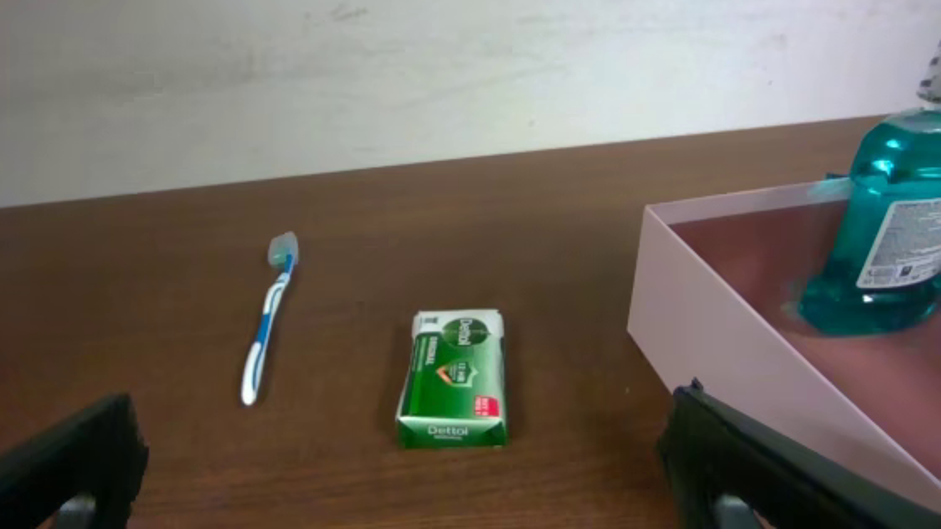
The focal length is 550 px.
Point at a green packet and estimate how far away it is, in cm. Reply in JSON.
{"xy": [451, 409], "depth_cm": 27.9}
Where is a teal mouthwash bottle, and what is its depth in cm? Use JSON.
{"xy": [871, 293], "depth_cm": 30.3}
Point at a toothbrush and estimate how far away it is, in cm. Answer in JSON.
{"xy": [283, 253], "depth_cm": 46.2}
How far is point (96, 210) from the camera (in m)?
0.61
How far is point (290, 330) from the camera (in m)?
0.39
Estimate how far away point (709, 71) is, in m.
0.58
